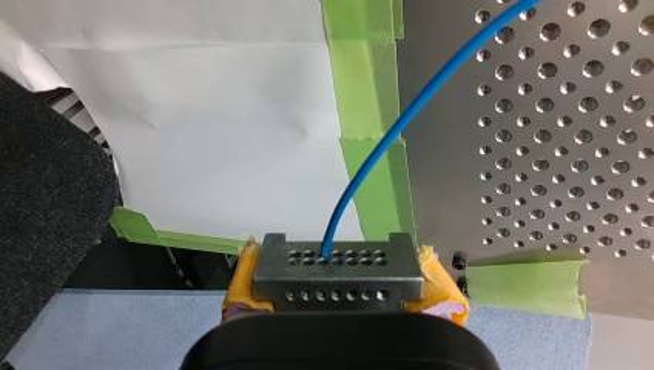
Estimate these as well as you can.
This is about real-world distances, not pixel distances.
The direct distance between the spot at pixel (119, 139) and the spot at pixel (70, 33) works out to 0.104 m.
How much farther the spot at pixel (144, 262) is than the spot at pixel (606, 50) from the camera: 0.591 m.
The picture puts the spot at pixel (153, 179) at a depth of 0.437 m.
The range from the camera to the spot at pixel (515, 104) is 0.248 m.
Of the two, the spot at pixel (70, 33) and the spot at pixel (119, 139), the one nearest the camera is the spot at pixel (70, 33).
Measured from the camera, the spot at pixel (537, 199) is 0.288 m away.
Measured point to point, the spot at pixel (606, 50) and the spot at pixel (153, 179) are 0.371 m apart.
